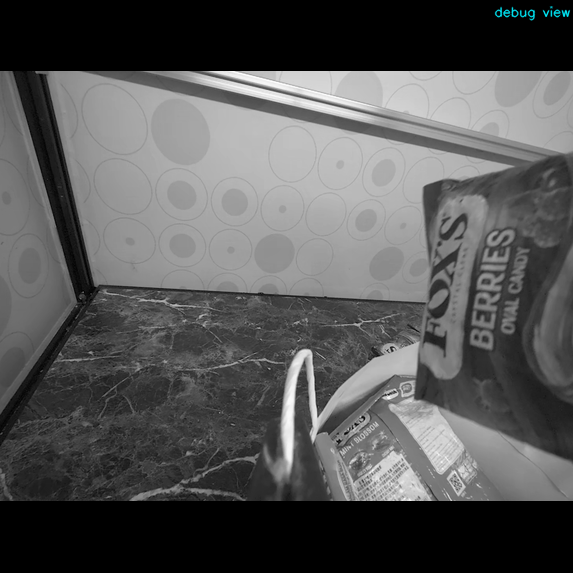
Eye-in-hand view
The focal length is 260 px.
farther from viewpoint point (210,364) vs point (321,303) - Point (321,303)
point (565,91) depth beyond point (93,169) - 8 cm
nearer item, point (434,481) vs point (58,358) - Point (434,481)
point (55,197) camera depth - 49 cm
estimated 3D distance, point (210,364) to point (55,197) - 41 cm
